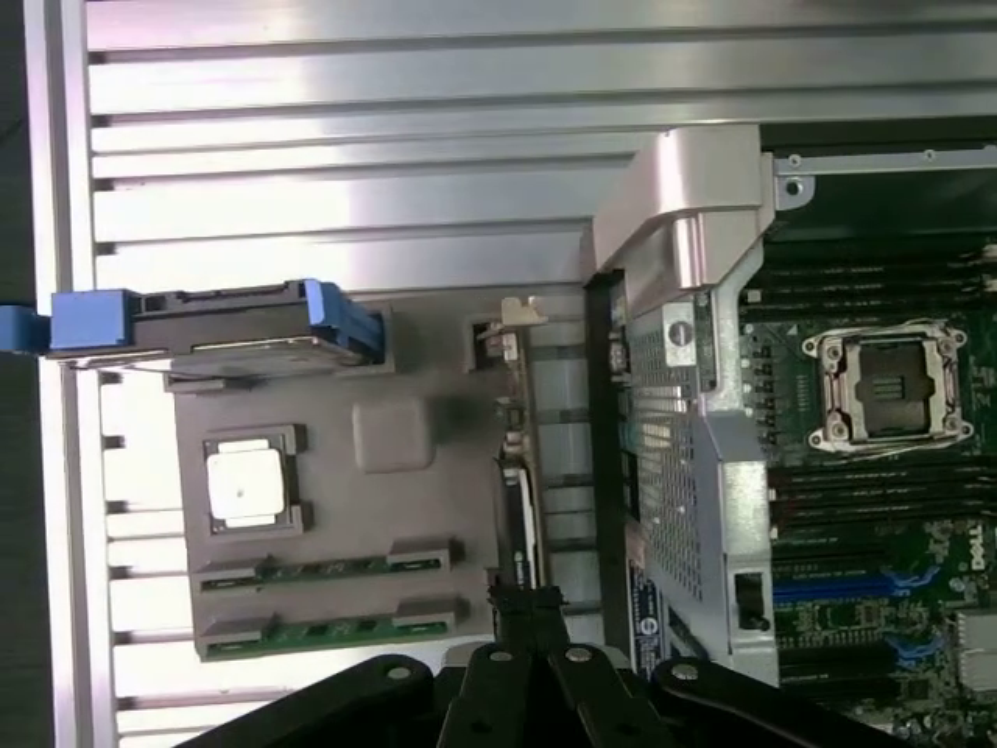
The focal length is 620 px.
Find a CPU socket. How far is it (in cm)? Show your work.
Location: (891, 377)
Edge pixels: (823, 392), (956, 383)
Apparent span = sqrt((956 - 823)^2 + (392 - 383)^2) = 133 px
Actual span ≈ 8.3 cm
Depth = focal length * actual span / apparent span = 620 * 8.3 / 133 = 38.7 cm
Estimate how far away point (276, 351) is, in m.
0.246
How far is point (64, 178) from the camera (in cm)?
38.1
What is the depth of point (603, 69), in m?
0.387
